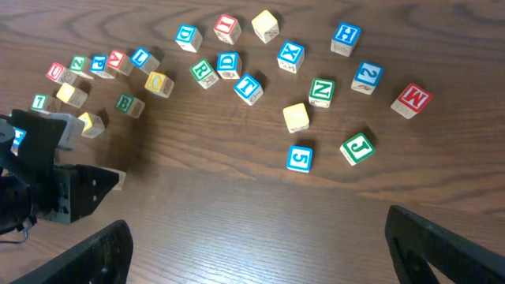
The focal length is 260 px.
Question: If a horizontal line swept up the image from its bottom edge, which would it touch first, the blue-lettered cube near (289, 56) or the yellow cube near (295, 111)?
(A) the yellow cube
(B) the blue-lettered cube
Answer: A

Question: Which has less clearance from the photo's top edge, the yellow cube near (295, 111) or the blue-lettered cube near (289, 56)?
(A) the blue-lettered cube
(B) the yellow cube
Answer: A

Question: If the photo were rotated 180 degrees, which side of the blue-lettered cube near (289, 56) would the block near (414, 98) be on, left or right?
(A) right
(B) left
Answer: B

